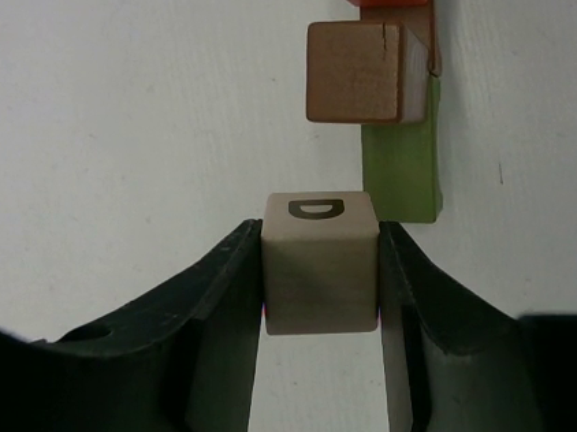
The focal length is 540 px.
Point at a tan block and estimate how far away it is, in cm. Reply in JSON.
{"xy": [317, 234], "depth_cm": 12.9}
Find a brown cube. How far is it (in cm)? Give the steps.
Pixel: (367, 66)
Edges: (367, 22), (367, 122)
Size in pixels = 122 - 22 = 100 px
True size ≈ 2.9 cm
Depth = focal length * true size / size in pixels = 540 * 2.9 / 100 = 15.7 cm
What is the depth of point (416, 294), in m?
0.09
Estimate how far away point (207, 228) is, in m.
0.28
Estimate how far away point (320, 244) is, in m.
0.13
